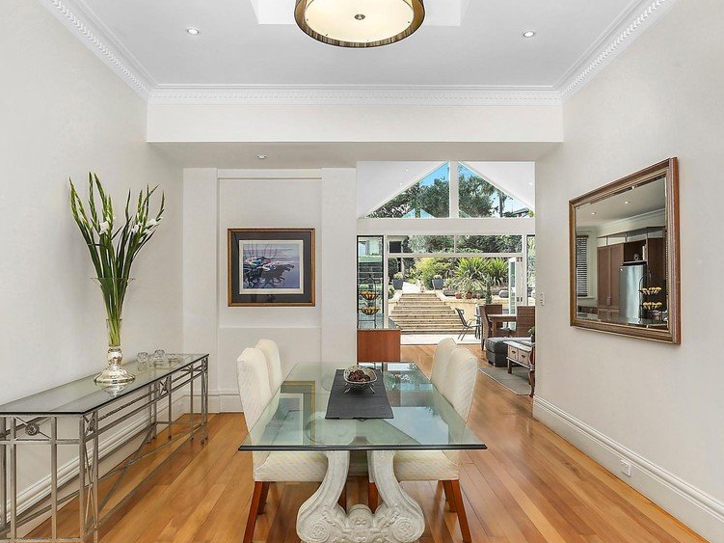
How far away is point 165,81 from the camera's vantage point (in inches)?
151

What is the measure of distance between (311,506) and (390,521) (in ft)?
1.20

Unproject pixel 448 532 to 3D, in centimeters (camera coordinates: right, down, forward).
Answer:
(44, 132, 242)

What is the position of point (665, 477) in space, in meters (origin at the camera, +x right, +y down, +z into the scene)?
(1.68, 1.14, 2.68)

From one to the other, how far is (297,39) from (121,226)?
5.99 feet

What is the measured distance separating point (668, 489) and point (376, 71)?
3253 millimetres

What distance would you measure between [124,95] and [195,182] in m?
1.39

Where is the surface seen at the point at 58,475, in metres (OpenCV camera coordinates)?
(-1.71, 1.15, 2.69)

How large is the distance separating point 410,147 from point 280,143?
1.09 meters

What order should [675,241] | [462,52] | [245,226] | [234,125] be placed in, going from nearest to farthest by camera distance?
[675,241], [462,52], [234,125], [245,226]

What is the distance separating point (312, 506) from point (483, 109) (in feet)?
10.6

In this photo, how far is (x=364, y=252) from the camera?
30.1 feet

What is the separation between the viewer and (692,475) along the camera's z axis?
249 cm

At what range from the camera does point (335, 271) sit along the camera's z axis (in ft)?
16.1

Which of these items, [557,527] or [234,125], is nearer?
[557,527]

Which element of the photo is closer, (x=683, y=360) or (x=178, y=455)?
(x=683, y=360)

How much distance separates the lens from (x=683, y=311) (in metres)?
2.58

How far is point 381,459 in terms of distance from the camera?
2215mm

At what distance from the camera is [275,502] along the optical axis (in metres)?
2.78

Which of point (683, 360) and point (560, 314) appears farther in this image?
point (560, 314)

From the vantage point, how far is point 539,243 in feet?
14.7

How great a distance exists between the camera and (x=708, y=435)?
239 centimetres

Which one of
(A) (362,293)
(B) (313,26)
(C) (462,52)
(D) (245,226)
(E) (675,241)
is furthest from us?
(A) (362,293)
